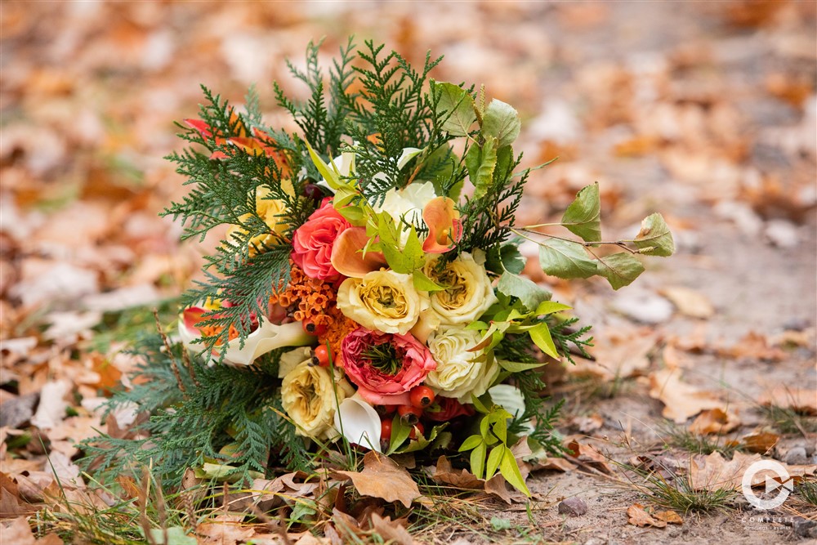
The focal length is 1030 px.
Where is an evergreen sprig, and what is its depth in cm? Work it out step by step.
Location: (198, 419)
Edges: (81, 444), (287, 421)
Span in pixels = √((287 − 81)² + (444 − 421)²) = 207 px
Actual span ≈ 16.1 cm
Distance = focal length × actual span / span in pixels = 1030 × 16.1 / 207 = 80.1 cm
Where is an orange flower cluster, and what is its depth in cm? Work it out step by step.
Location: (315, 307)
Edges: (289, 273), (342, 339)
Span in pixels = √((342 − 289)² + (339 − 273)²) = 85 px
Actual span ≈ 6.4 cm
Distance = focal length × actual span / span in pixels = 1030 × 6.4 / 85 = 77.6 cm
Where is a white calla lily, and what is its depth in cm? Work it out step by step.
Location: (252, 341)
Edges: (182, 342), (313, 337)
Span in pixels = √((313 − 182)² + (342 − 337)²) = 131 px
Actual span ≈ 9.9 cm
Distance = focal length × actual span / span in pixels = 1030 × 9.9 / 131 = 77.8 cm
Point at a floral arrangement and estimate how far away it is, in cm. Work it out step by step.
Location: (374, 279)
Edges: (154, 352), (660, 217)
Span in pixels = √((660 − 154)² + (352 − 217)²) = 524 px
Actual span ≈ 39.4 cm
Distance = focal length × actual span / span in pixels = 1030 × 39.4 / 524 = 77.4 cm
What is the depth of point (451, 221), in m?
0.760
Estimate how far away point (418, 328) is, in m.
0.756
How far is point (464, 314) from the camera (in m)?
0.746
